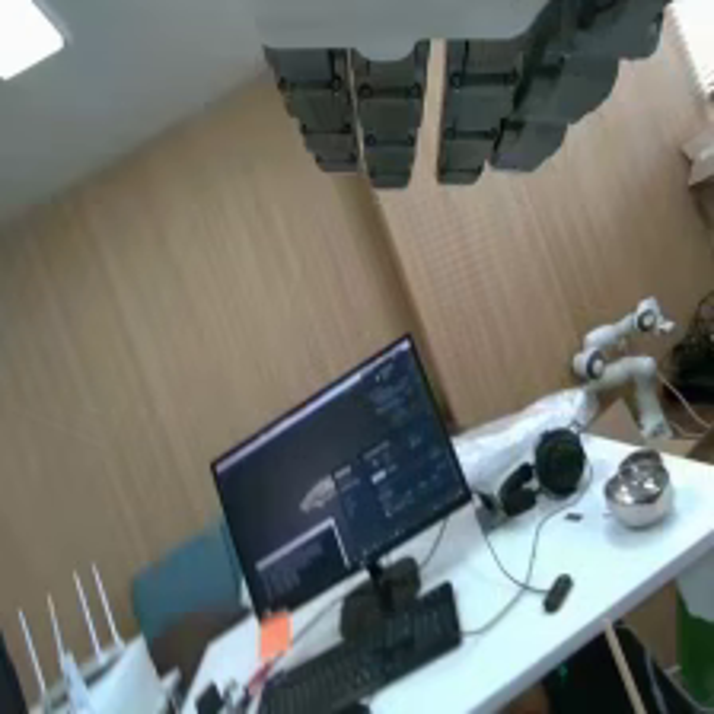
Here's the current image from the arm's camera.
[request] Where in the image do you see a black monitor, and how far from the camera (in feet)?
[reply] (342, 470), 3.3ft
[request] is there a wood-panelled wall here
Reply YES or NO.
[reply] YES
